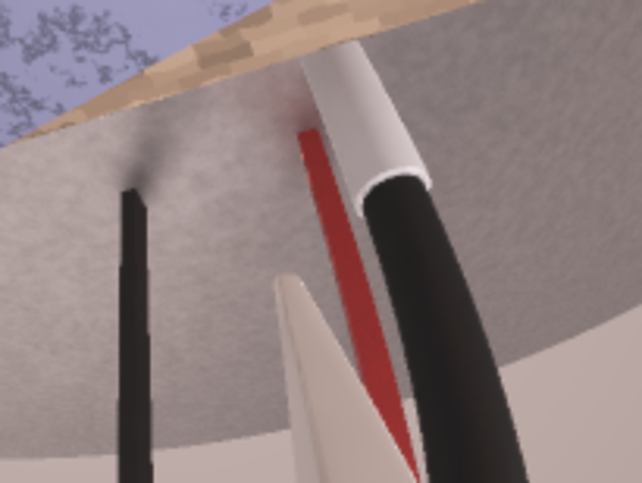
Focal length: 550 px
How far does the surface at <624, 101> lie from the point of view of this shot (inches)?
86.2 inches
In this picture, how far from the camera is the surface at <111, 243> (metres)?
2.043 metres
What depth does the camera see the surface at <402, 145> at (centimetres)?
60.6 centimetres
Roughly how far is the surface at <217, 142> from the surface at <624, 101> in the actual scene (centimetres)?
177.6 centimetres
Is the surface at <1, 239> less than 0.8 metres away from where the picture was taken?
no
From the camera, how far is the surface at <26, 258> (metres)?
2.020 metres
